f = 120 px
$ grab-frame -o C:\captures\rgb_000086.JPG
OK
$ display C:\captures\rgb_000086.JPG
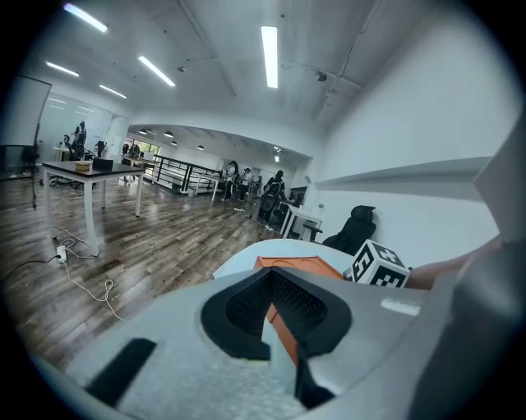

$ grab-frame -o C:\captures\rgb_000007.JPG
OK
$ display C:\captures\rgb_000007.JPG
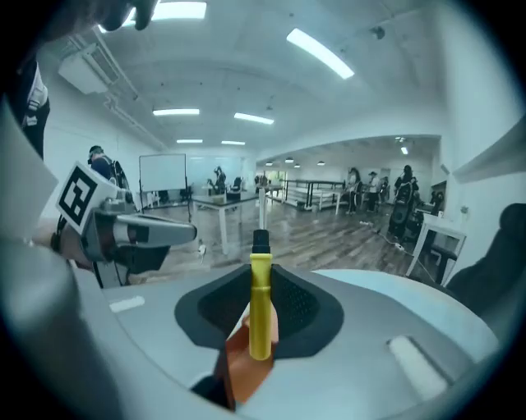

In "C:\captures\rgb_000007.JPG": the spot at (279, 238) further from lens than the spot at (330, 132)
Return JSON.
{"value": false}
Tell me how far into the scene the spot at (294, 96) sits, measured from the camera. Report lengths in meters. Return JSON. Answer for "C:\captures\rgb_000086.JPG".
{"value_m": 2.21}
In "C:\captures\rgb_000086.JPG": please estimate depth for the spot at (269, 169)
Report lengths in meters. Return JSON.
{"value_m": 4.71}
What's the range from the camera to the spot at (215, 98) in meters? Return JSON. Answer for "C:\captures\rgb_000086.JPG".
{"value_m": 2.85}
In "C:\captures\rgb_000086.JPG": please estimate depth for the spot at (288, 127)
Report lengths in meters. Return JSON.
{"value_m": 2.94}
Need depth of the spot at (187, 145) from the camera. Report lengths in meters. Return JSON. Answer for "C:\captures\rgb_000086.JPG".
{"value_m": 4.42}
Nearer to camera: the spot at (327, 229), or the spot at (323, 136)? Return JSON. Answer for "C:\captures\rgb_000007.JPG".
{"value": "spot at (327, 229)"}
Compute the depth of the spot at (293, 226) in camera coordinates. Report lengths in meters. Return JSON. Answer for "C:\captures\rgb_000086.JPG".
{"value_m": 3.30}
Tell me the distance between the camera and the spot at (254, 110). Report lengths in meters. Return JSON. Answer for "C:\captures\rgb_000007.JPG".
{"value_m": 3.62}
